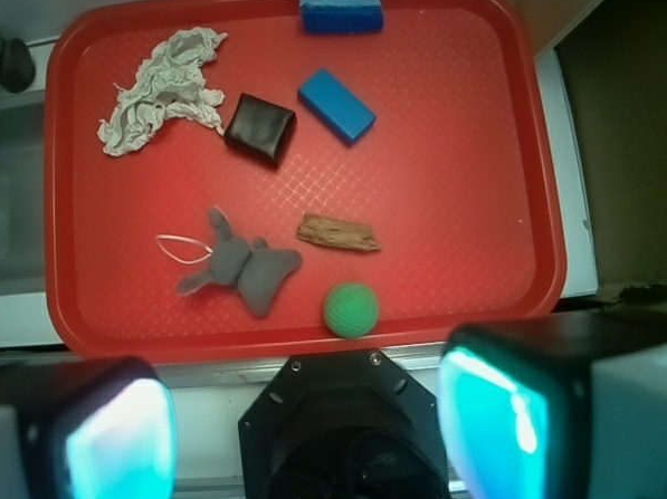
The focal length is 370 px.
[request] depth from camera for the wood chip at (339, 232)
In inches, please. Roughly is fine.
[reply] 11 inches
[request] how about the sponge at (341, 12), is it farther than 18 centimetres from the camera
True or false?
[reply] true
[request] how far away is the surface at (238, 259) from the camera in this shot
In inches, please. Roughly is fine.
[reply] 10 inches
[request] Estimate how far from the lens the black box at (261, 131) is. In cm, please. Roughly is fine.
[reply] 28 centimetres
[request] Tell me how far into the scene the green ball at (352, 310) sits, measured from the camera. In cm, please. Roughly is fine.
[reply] 27 centimetres
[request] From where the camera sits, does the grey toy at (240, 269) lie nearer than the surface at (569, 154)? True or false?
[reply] true
